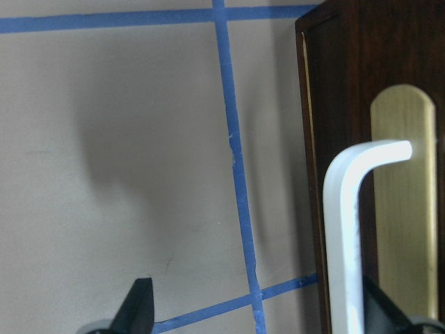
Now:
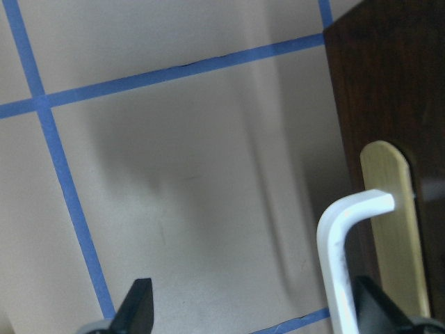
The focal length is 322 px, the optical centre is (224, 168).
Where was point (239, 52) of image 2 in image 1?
[110, 13]
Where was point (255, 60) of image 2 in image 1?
[129, 25]
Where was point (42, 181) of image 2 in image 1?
out of view
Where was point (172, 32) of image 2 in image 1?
out of view
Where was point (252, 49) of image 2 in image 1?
[125, 12]
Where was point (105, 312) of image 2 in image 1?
out of view
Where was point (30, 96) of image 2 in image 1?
out of view
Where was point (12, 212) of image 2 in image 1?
out of view
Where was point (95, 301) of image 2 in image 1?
out of view
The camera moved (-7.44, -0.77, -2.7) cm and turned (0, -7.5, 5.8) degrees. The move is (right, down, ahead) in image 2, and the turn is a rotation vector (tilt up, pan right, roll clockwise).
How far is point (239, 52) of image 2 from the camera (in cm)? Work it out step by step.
Match in image 1: (110, 13)
Lens distortion: small
Corrected for the turn = (110, 13) rotated by (0, 7.5, -5.8) degrees = (141, 29)
Parallax in x = 141 − 239 = -98 px
Pixels from centre = 141 − 224 = -83 px
Depth = (focal length × move right − pixels from centre × move ahead) ÷ parallax = (322 × (-7.44) − (-83) × (-2.7)) ÷ (-98) = (-2395.68 − 224.1) ÷ (-98) = -2619.78 ÷ (-98) = 26.7 cm
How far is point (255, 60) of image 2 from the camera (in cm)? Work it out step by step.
Match in image 1: (129, 25)
Lens distortion: small
Corrected for the turn = (129, 25) rotated by (0, 7.5, -5.8) degrees = (160, 37)
Parallax in x = 160 − 255 = -95 px
Pixels from centre = 160 − 224 = -64 px
Depth = (focal length × move right − pixels from centre × move ahead) ÷ parallax = (322 × (-7.44) − (-64) × (-2.7)) ÷ (-95) = (-2395.68 − 172.8) ÷ (-95) = -2568.48 ÷ (-95) = 27.0 cm
